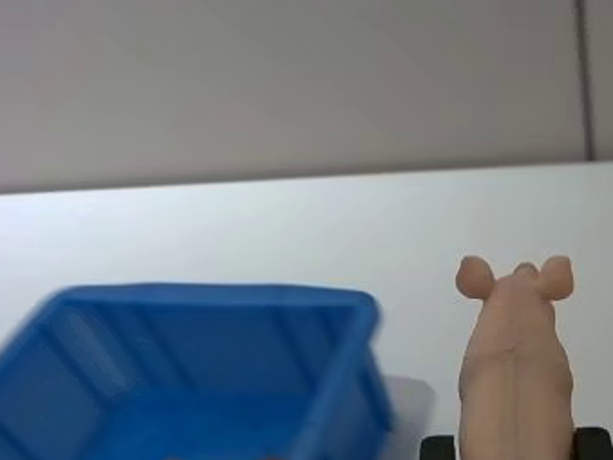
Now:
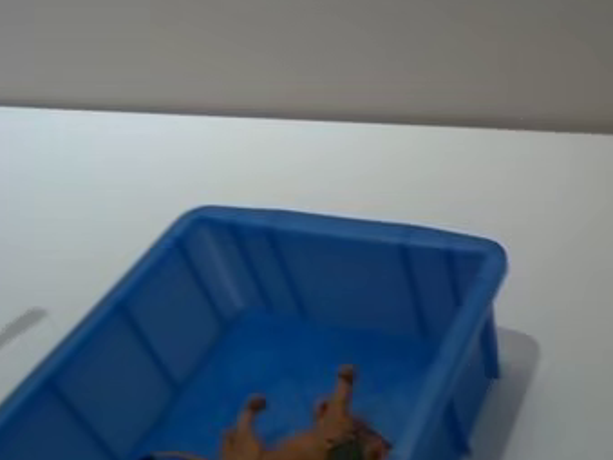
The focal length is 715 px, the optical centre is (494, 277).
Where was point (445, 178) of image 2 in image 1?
[334, 229]
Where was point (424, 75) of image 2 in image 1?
[305, 128]
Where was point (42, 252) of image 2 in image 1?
out of view
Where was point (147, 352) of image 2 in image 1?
[15, 449]
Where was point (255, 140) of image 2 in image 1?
[140, 212]
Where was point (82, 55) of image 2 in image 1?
out of view
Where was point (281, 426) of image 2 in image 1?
out of view
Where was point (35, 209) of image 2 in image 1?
out of view
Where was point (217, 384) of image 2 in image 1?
out of view
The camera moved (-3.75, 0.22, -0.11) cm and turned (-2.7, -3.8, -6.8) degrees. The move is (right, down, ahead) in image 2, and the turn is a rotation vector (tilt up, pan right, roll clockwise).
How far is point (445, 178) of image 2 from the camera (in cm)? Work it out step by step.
Match in image 1: (334, 229)
Lens distortion: small
With the camera's turn undone = (334, 229) rotated by (2.7, 3.8, 6.8) degrees = (391, 180)
Parallax in x = 391 − 445 = -54 px
Pixels from centre = 391 − 494 = -103 px
Depth = (focal length × move right − pixels from centre × move ahead) / parallax = (715 × (-3.75) − (-103) × (-0.11)) / (-54) = (-2681.25 − 11.33) / (-54) = -2692.58 / (-54) = 49.9 cm
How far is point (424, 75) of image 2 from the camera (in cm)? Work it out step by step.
Match in image 1: (305, 128)
Lens distortion: small
With the camera's turn undone = (305, 128) rotated by (2.7, 3.8, 6.8) degrees = (374, 76)
Parallax in x = 374 − 424 = -50 px
Pixels from centre = 374 − 494 = -120 px
Depth = (focal length × move right − pixels from centre × move ahead) / parallax = (715 × (-3.75) − (-120) × (-0.11)) / (-50) = (-2681.25 − 13.2) / (-50) = -2694.45 / (-50) = 53.9 cm
